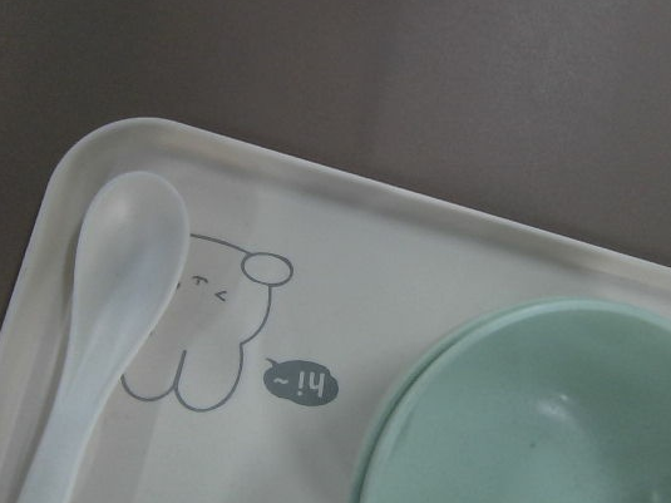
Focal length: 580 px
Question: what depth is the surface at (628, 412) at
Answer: about 20 centimeters

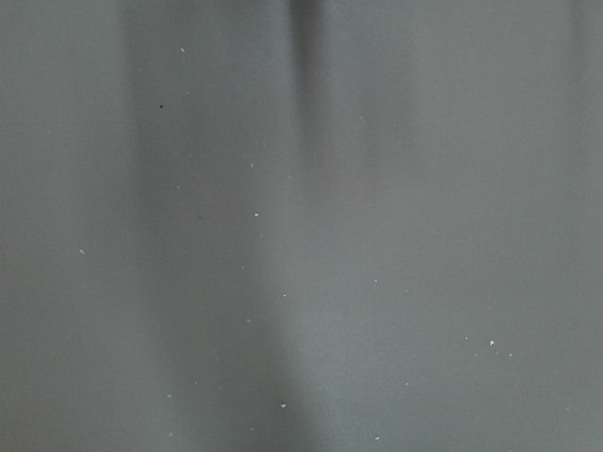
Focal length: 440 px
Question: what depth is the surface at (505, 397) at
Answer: about 34 centimeters

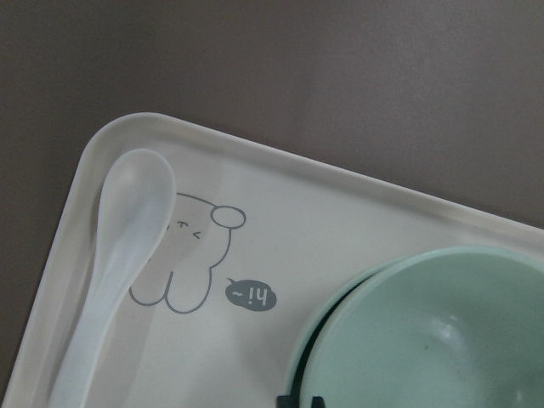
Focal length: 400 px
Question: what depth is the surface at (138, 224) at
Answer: about 20 centimeters

